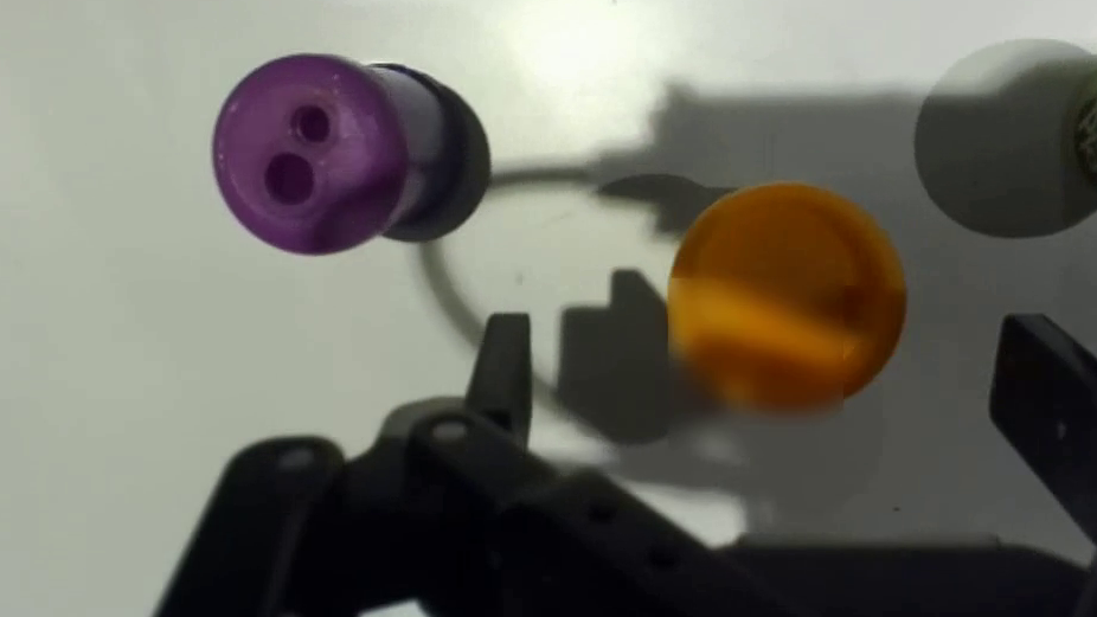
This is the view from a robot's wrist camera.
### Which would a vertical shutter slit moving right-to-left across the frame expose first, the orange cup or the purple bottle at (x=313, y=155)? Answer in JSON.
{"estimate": "the orange cup"}

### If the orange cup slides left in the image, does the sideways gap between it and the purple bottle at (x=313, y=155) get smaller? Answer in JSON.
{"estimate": "yes"}

